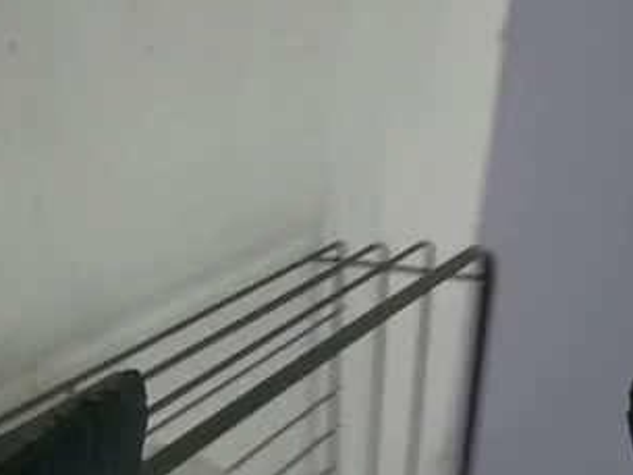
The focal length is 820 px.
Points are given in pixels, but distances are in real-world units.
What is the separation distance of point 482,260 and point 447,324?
6.6 cm

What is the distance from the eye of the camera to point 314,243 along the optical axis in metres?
0.500

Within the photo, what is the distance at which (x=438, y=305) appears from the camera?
0.662 metres

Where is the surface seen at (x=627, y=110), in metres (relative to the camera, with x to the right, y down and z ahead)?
(0.233, -0.095, 0.594)

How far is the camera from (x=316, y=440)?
558 mm

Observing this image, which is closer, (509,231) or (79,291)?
(79,291)

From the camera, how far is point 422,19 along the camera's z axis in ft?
1.737

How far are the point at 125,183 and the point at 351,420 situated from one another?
293 mm

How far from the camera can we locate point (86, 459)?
12.3 centimetres

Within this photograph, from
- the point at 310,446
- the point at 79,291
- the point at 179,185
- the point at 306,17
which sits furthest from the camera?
the point at 310,446

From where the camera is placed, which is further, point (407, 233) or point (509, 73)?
point (509, 73)

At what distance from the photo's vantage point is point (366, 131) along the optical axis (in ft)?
1.680

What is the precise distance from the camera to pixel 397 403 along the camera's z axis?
2.121ft

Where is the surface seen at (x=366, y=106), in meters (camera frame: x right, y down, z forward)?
(0.032, -0.080, 0.505)

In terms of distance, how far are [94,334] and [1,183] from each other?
0.287 ft

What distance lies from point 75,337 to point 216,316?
0.091 metres

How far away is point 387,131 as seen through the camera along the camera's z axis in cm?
53.2
